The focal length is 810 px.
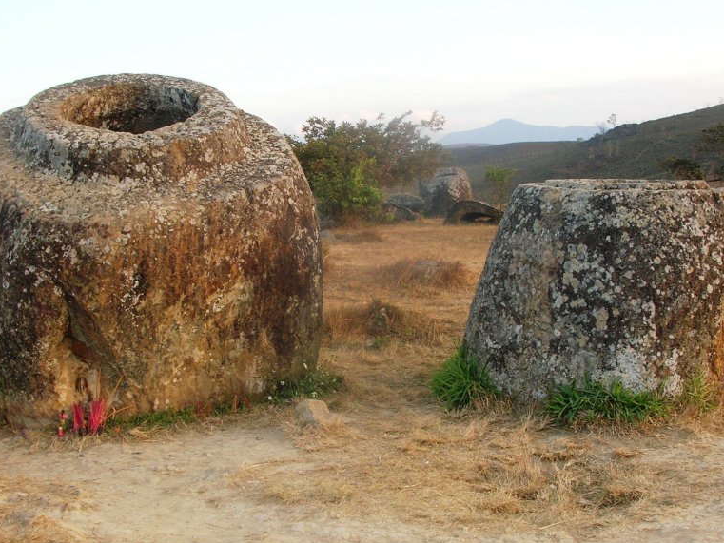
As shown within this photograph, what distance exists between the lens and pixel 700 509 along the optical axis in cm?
405

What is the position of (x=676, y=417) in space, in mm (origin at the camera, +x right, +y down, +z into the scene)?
(2071, 964, 5326)

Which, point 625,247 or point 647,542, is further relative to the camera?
point 625,247

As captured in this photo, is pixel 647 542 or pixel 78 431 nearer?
pixel 647 542

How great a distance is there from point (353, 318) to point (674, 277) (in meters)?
4.02

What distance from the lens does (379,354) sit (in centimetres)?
777

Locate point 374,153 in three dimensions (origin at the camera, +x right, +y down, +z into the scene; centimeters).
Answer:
(51, -488, 3344)

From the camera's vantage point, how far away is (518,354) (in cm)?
570

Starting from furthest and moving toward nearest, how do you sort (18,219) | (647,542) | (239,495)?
(18,219), (239,495), (647,542)

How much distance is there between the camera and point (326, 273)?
43.0 feet

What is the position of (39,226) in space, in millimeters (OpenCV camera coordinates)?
(-2071, -287, 5189)

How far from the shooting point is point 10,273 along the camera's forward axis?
522 centimetres

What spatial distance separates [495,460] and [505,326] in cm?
119

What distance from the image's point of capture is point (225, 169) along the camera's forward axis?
19.4 feet

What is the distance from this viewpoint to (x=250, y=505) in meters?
4.26

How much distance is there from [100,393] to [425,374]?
9.22 feet

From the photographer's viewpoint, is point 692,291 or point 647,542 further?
point 692,291

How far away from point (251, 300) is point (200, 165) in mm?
1035

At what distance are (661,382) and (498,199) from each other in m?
25.1

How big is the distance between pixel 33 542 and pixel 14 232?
7.76 feet

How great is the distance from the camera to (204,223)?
5.50 meters

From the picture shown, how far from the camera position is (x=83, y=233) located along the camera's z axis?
5175mm

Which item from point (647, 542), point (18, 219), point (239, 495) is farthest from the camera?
point (18, 219)
